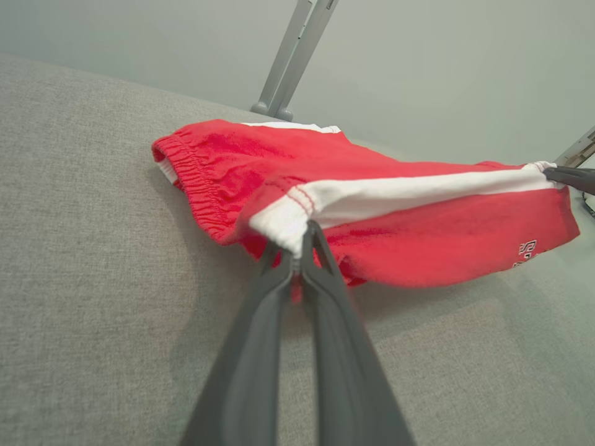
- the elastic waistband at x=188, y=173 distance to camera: 19.7 cm
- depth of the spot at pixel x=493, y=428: 21.5 cm
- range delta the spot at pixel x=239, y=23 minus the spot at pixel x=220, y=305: 38.0 cm
